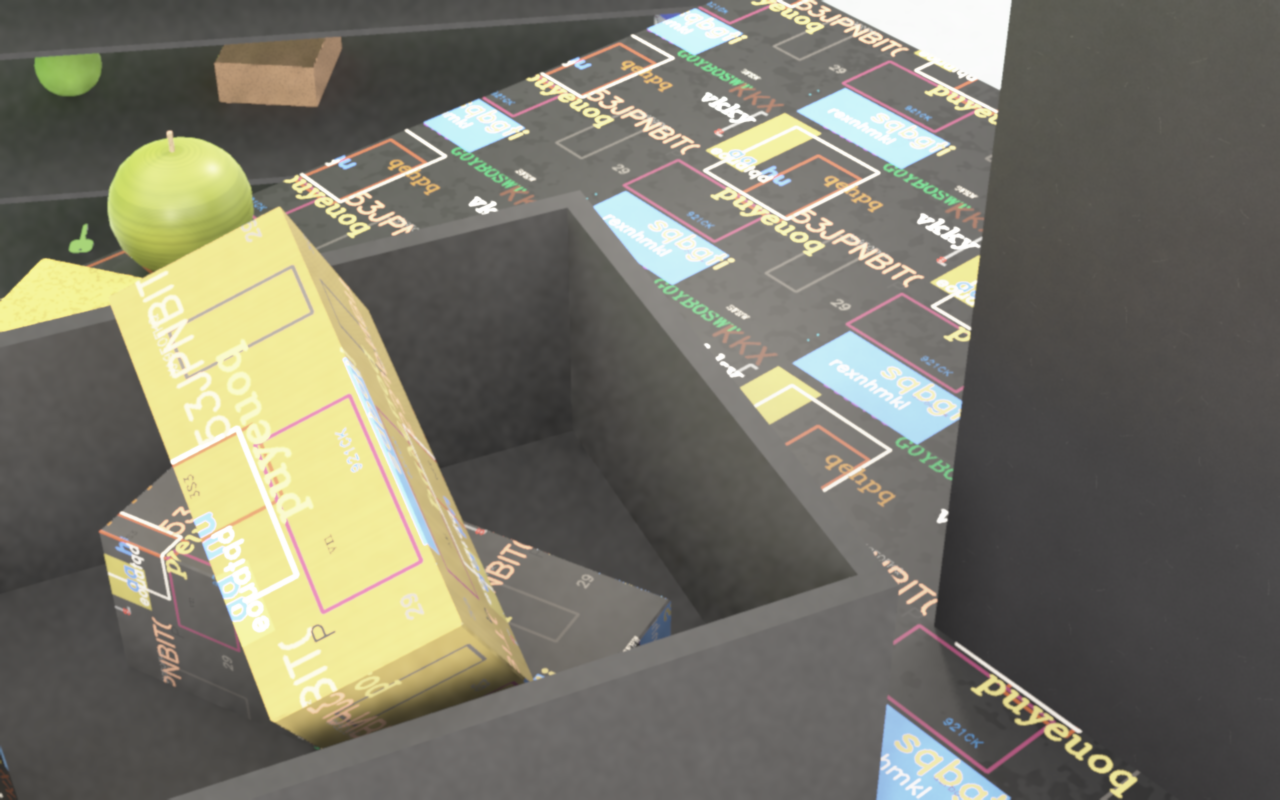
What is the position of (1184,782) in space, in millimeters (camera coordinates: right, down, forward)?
(197, 138, 762)

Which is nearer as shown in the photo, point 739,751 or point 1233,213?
point 1233,213

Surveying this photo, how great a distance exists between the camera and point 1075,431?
729 mm

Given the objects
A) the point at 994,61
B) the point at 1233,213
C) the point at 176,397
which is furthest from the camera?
the point at 994,61

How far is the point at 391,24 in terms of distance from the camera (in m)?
2.110

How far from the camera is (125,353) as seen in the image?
80.7 centimetres

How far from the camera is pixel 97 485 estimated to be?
0.837 meters

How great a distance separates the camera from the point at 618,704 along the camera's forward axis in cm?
65.7

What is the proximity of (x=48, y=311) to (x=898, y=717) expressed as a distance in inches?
17.09

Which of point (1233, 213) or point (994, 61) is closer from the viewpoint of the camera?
point (1233, 213)

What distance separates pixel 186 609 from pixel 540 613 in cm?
13.6

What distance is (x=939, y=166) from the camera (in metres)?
1.109

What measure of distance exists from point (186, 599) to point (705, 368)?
0.680ft

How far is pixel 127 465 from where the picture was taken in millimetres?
838

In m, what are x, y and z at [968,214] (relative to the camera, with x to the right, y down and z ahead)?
(0.167, -0.094, 1.073)

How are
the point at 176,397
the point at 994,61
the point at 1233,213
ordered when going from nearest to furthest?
the point at 1233,213, the point at 176,397, the point at 994,61

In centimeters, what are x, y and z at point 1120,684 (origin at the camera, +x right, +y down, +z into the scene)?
(17.5, 10.3, 76.6)

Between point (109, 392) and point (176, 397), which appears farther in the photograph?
point (109, 392)

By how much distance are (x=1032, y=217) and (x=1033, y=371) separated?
6.0 cm

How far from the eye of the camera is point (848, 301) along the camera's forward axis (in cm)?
101.3

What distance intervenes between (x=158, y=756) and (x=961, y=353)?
1.357 feet

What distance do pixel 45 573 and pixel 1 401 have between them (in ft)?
0.292

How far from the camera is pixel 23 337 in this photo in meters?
0.787
